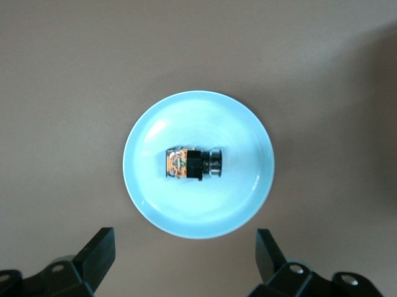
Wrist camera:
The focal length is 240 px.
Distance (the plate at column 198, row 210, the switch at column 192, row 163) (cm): 7.4
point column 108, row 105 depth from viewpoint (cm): 30.2
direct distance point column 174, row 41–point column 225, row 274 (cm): 32.0
